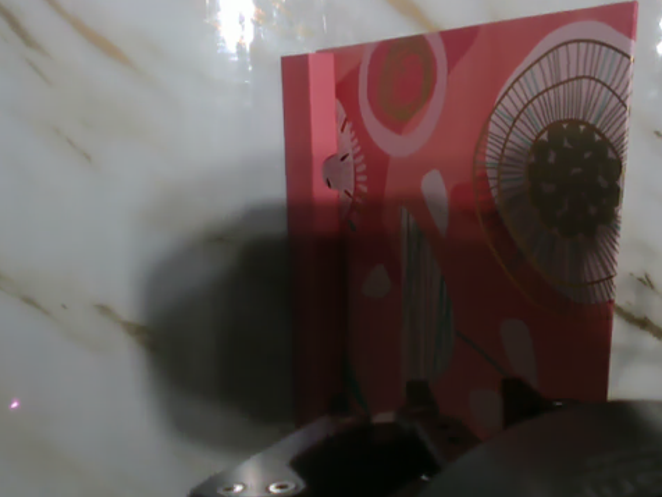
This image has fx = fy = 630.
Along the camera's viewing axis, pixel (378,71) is 328mm out.
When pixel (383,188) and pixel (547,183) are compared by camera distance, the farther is pixel (383,188).
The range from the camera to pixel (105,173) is 392mm.
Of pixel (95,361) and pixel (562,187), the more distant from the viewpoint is pixel (95,361).
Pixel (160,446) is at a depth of 438mm.
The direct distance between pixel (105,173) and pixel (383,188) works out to 175mm.
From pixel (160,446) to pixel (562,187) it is 328mm.
